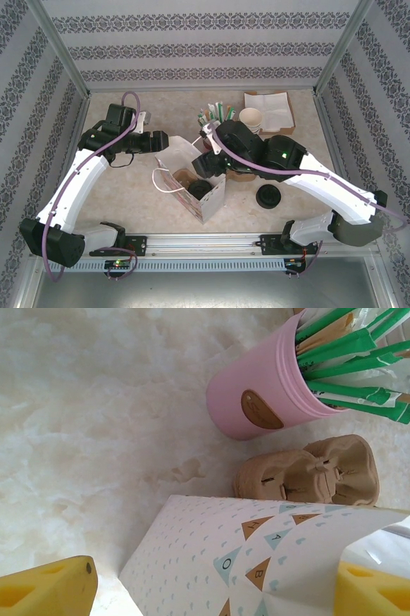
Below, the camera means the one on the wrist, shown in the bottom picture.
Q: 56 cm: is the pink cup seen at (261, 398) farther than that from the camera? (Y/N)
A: N
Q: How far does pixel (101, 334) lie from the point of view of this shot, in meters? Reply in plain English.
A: In camera coordinates, pixel (101, 334) has a depth of 0.318 m.
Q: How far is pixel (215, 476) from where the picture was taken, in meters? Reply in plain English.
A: Seen from the camera, pixel (215, 476) lies at a depth of 0.366 m.
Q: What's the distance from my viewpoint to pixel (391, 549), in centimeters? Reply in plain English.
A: Along the camera's viewing axis, pixel (391, 549) is 8.3 cm out.
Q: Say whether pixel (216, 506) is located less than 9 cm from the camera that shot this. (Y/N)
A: N
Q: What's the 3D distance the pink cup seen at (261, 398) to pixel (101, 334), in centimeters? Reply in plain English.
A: In the real scene, the pink cup seen at (261, 398) and pixel (101, 334) are separated by 19.6 cm, point to point.
